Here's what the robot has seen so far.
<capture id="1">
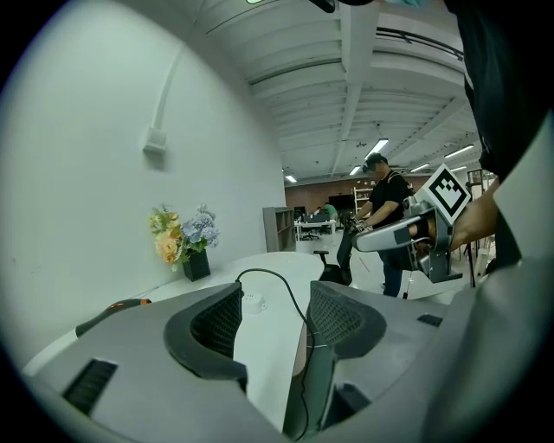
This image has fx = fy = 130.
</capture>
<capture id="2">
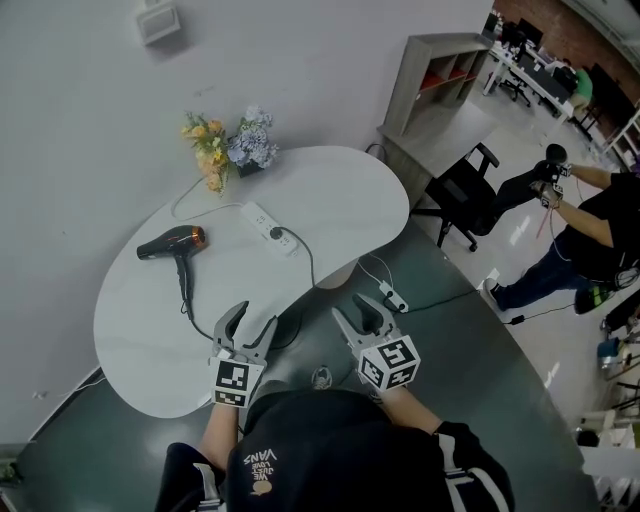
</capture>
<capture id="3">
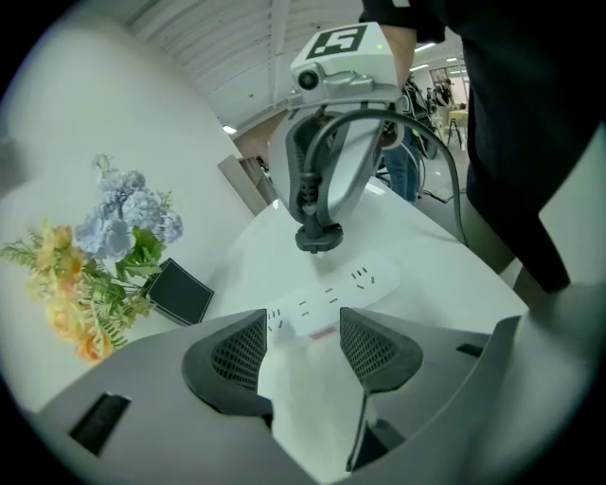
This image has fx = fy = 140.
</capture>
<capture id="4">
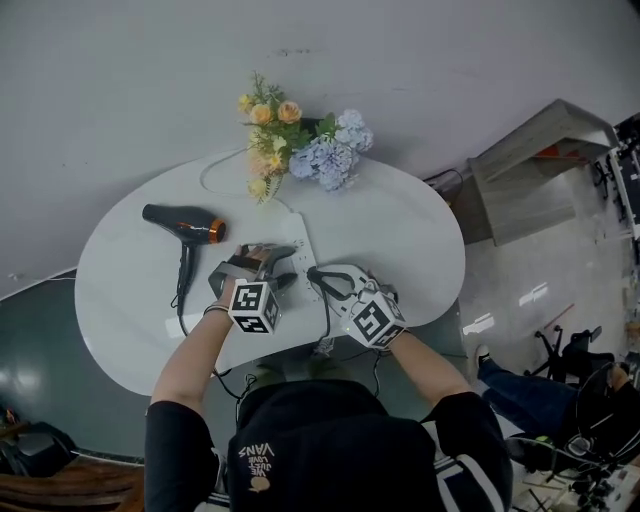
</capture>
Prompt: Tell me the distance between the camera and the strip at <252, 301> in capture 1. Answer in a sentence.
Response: The photo places the strip at <252, 301> in capture 1 at a depth of 0.31 meters.

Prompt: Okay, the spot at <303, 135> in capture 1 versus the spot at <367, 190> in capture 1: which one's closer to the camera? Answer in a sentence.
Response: Looking at the spot at <303, 135> in capture 1 and the spot at <367, 190> in capture 1, the camera sits closer to the spot at <303, 135> in capture 1.

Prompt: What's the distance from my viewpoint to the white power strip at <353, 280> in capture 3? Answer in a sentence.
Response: The z-distance from the camera to the white power strip at <353, 280> in capture 3 is 0.14 meters.

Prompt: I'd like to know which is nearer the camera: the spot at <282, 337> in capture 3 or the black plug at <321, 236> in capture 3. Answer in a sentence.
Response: Measured from the camera, the closer of the spot at <282, 337> in capture 3 and the black plug at <321, 236> in capture 3 is the black plug at <321, 236> in capture 3.

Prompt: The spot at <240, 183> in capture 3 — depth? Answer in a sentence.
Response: The distance between the lens and the spot at <240, 183> in capture 3 is 0.95 meters.

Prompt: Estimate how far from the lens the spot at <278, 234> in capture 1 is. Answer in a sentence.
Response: The spot at <278, 234> in capture 1 sits 1.42 meters from the camera.

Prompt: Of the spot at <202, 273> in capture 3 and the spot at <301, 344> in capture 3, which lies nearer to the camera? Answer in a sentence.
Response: The spot at <202, 273> in capture 3 and the spot at <301, 344> in capture 3 differ in depth, and the closer of them is the spot at <301, 344> in capture 3.

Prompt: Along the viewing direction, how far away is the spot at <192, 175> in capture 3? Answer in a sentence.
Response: In camera coordinates, the spot at <192, 175> in capture 3 has a depth of 0.55 meters.

